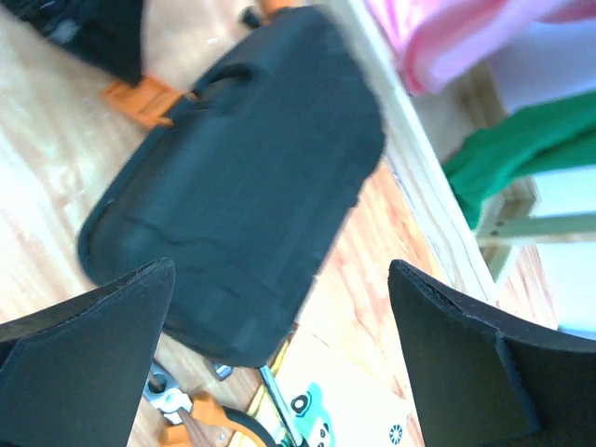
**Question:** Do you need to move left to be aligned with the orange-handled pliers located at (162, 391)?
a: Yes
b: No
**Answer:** a

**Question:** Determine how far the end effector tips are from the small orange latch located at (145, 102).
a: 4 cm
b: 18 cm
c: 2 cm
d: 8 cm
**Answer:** b

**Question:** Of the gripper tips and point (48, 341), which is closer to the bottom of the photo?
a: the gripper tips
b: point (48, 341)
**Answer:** b

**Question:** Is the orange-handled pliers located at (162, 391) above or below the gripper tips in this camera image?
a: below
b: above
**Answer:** a

